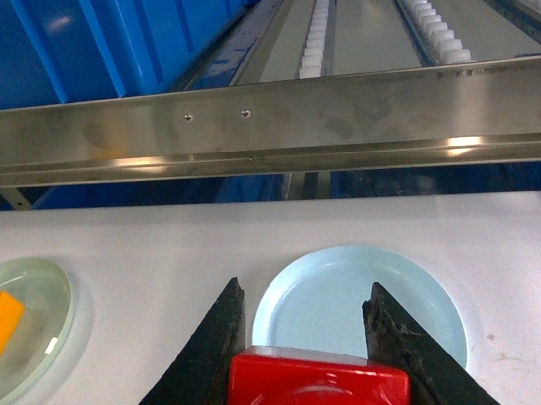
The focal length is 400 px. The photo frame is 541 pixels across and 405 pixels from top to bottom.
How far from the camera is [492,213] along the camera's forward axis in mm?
443

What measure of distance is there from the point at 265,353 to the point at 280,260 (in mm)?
367

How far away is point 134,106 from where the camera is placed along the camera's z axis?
0.387 meters

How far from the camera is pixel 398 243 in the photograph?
434mm

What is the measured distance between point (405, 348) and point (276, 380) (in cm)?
2.5

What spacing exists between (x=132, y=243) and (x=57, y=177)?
0.119 m

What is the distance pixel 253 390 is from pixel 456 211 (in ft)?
1.441

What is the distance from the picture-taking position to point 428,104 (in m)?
0.346

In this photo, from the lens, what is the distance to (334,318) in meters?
0.378

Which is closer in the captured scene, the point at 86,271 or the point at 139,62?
the point at 139,62

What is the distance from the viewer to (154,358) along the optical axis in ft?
1.257

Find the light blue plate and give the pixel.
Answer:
(360,303)

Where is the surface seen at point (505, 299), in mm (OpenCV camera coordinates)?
(221, 91, 370)

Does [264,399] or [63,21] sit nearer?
[264,399]

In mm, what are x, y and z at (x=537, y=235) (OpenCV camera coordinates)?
(280, 34, 414)

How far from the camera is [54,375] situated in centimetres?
38.5

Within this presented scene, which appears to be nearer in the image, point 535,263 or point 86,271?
point 535,263

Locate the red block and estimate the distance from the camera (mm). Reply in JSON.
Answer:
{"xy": [318, 394], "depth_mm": 67}

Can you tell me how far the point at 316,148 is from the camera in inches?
15.64
